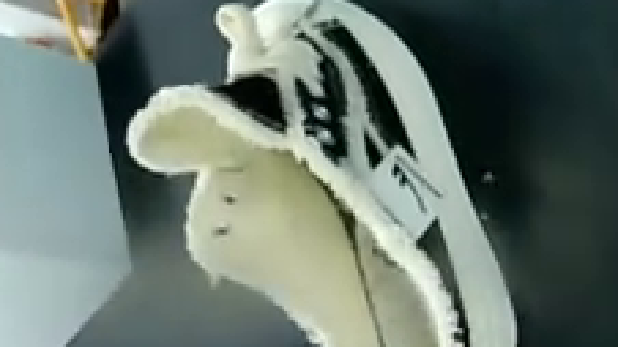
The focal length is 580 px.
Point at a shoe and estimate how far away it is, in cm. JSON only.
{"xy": [370, 222], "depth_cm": 22.2}
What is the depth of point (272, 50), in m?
0.30
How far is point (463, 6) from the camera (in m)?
0.29
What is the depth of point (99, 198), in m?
0.53
